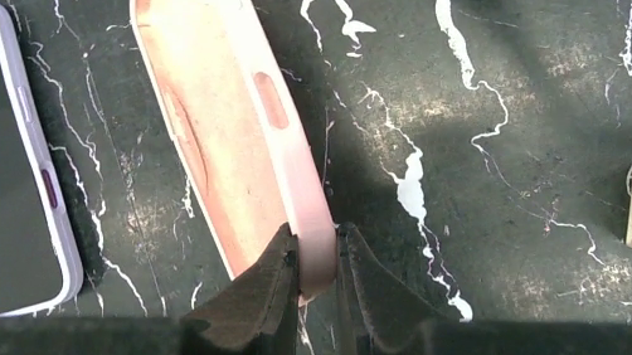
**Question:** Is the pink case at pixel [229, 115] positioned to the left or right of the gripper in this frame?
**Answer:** Should be left.

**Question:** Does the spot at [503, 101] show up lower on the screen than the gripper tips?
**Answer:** No.

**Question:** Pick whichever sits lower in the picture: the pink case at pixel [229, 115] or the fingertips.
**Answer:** The fingertips are lower in the picture.

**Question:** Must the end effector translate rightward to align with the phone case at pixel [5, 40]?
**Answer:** no

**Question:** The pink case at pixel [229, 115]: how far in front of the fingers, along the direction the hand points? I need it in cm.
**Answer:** That'd be 5.7 cm.

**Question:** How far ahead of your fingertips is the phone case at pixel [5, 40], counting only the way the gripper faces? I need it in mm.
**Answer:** Approximately 111 mm.

